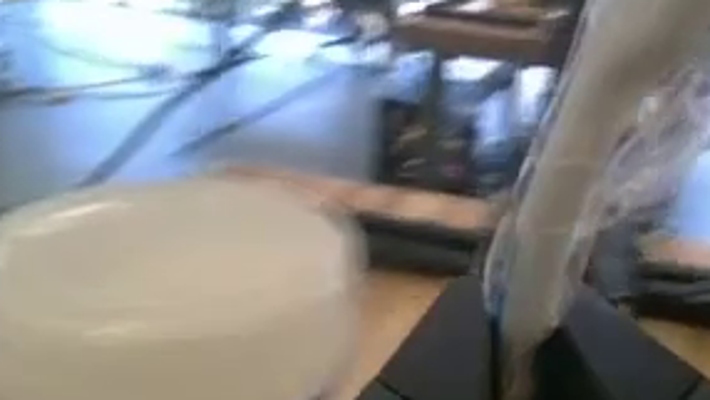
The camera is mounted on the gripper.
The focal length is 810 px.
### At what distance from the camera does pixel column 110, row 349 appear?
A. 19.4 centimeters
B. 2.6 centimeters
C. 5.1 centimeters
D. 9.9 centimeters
A

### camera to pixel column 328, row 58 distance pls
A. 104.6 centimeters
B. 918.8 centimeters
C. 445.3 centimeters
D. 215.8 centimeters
C

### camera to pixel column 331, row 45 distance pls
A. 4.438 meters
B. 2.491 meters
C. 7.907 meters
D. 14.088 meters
A

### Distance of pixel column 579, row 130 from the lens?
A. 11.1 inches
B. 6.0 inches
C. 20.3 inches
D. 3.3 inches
D

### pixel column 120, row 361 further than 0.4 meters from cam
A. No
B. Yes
A

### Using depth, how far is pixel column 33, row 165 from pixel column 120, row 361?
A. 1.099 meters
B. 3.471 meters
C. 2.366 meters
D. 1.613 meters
B

